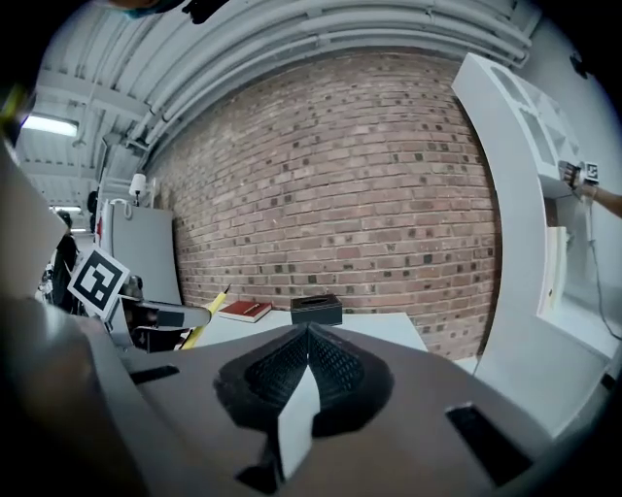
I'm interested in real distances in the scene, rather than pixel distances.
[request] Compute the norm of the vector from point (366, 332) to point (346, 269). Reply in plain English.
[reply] It comes to 10.8 inches.
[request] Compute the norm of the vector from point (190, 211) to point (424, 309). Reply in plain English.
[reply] It comes to 62.2 inches.
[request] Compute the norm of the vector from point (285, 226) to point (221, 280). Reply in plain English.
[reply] It comes to 22.4 inches.
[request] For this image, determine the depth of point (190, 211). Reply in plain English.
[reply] Estimated at 36.0 inches.
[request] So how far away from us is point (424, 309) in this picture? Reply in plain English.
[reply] It's roughly 21.5 inches from the lens.
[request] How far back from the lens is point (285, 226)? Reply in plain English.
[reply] Around 27.9 inches.
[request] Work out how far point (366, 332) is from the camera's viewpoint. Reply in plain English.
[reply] Its depth is about 18.4 inches.
